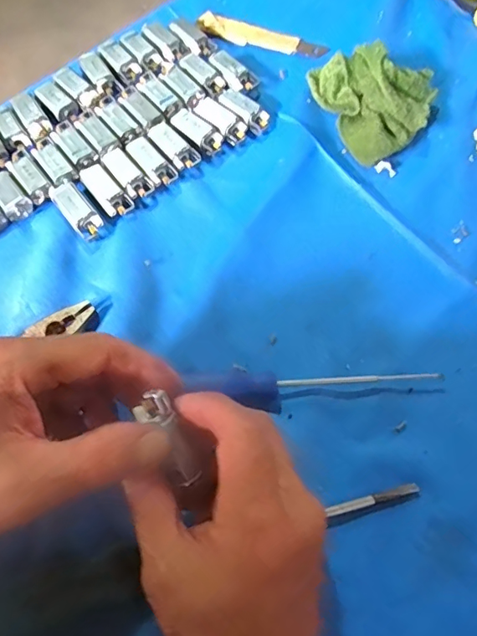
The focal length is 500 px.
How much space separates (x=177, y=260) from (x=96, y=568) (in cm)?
19.4

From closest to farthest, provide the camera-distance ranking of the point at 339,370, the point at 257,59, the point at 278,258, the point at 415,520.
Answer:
1. the point at 415,520
2. the point at 339,370
3. the point at 278,258
4. the point at 257,59

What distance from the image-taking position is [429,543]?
276 mm

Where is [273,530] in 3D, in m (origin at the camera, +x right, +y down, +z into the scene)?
(0.014, 0.083, 0.194)

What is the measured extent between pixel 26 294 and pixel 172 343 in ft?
0.351

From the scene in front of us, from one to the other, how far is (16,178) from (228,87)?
18.0 cm

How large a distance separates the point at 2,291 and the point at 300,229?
0.691ft

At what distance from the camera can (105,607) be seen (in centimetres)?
25.2

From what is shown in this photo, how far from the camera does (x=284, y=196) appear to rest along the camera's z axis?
363 millimetres

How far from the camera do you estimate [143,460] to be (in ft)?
0.724

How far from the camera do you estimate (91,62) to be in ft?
1.345

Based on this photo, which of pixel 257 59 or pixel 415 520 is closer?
pixel 415 520

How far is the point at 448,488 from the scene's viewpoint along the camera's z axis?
0.289 metres

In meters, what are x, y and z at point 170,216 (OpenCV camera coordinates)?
(-0.050, -0.075, 0.364)

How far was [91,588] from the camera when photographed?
0.825 feet

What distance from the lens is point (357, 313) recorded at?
0.334 meters

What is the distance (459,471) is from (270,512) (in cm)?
15.2

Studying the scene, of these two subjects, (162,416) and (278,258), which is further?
(278,258)

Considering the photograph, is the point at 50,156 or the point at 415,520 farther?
the point at 50,156

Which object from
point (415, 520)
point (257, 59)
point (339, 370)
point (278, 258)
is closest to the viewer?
point (415, 520)

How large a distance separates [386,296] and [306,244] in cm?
6.6

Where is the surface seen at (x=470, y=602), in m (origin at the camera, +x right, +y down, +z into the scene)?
(0.124, 0.153, 0.266)

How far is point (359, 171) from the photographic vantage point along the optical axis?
14.86 inches
